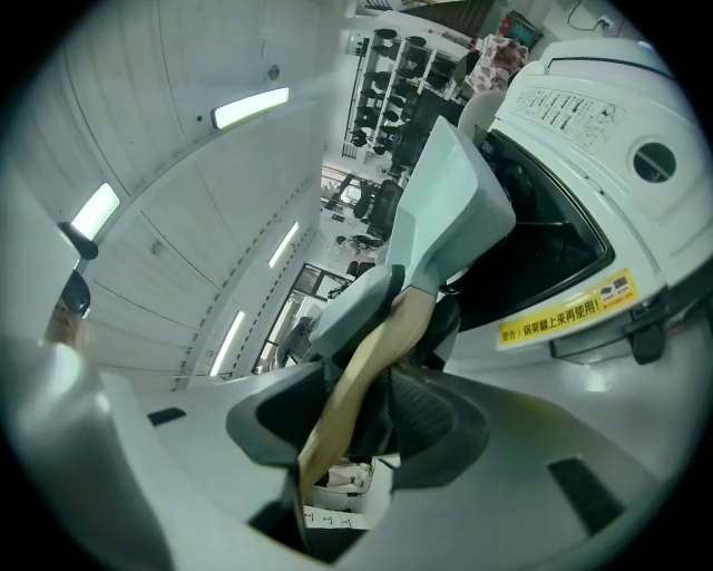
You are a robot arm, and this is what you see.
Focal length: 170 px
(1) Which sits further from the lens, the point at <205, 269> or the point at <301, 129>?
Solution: The point at <301, 129>
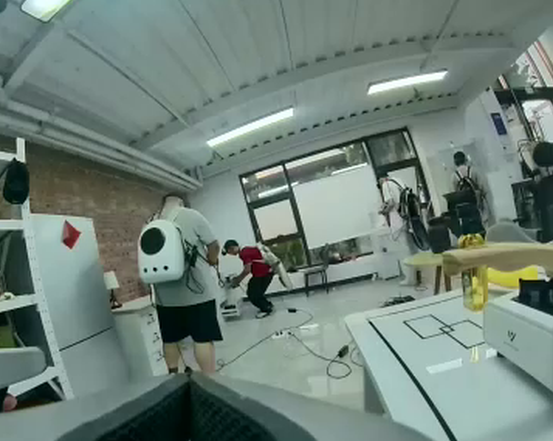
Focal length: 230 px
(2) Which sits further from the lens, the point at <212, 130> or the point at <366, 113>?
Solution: The point at <366, 113>
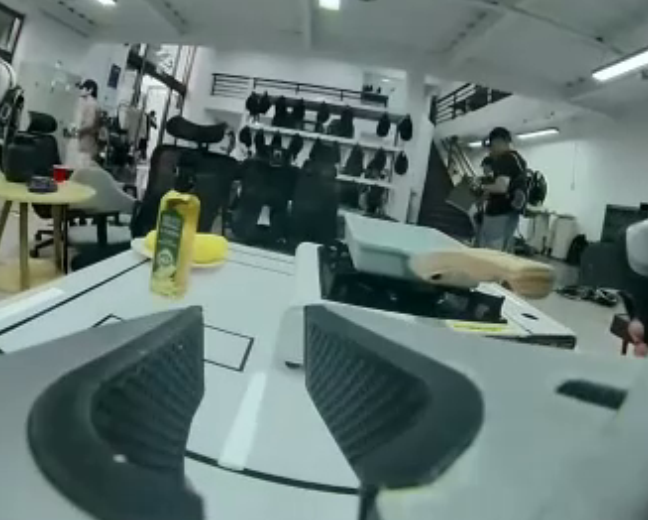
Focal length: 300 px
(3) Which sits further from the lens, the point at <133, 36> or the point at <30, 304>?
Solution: The point at <133, 36>
